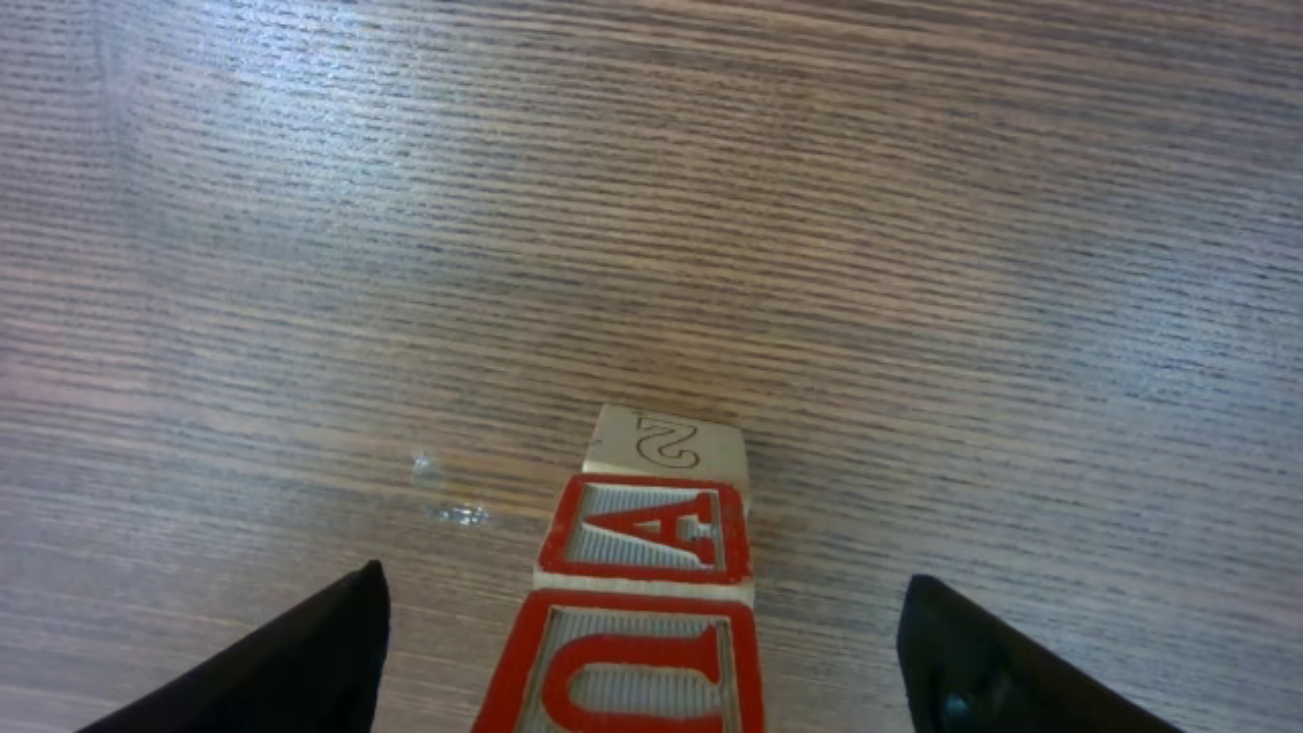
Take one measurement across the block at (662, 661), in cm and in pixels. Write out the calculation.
Real size: about 3.0 cm
Edges: (499, 661), (756, 661)
Apparent size = 756 - 499 = 257 px
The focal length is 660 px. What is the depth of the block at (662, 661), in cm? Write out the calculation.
Distance from the camera = focal length * real size / apparent size = 660 * 3.0 / 257 = 7.7 cm
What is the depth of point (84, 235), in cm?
14.0
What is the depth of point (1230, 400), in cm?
13.4
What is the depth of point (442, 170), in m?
0.131
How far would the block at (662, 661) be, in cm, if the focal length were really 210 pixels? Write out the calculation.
Distance from the camera = focal length * real size / apparent size = 210 * 3.0 / 257 = 2.5 cm
